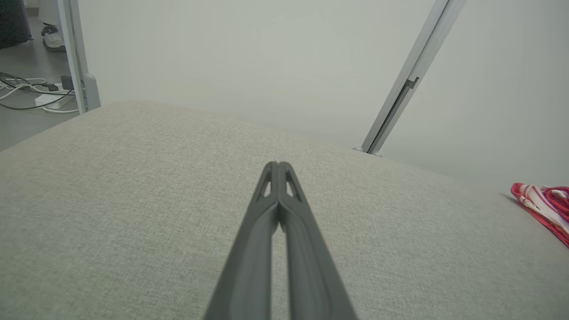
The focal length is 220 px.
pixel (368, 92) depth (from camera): 26.1 inches.
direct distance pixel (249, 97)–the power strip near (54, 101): 39.1 inches.
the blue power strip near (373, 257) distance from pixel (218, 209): Not visible.
